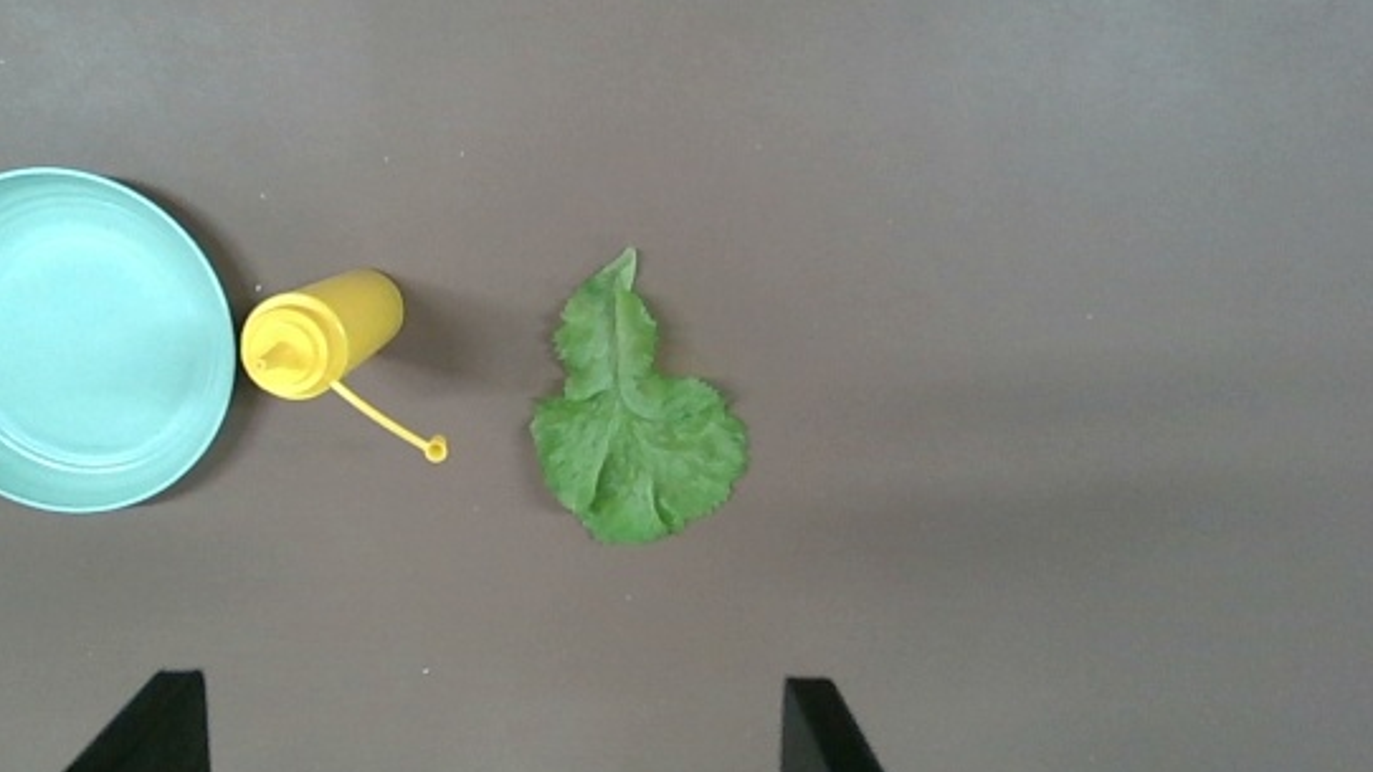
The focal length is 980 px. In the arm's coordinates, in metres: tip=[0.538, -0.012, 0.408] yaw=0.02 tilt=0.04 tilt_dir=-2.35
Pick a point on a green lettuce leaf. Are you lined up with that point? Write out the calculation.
Green lettuce leaf: pixel (644, 451)
Spot straight below the gripper: (565, 345)
Offset right in the image: about 0.045 m
Offset up in the image: about -0.062 m
Image right, in the arm's axes = (cos(yaw), sin(yaw)) = (cos(0.02), sin(0.02)) = (1.000, 0.020)
Image up, in the arm's axes = (-sin(yaw), cos(yaw)) = (-0.020, 1.000)
Move = offset right * image right + offset up * image up = 0.045 * (1.000, 0.020) + (-0.062) * (-0.020, 1.000) = (0.046, -0.061) m
New position = tip + move = (0.538, -0.012) + (0.046, -0.061) = (0.584, -0.073) m
Distance to move = sqrt(0.046^2 + (-0.061)^2) = 0.076 m
Lined up (within 0.02 m)? 0.076 >= 0.02, so no
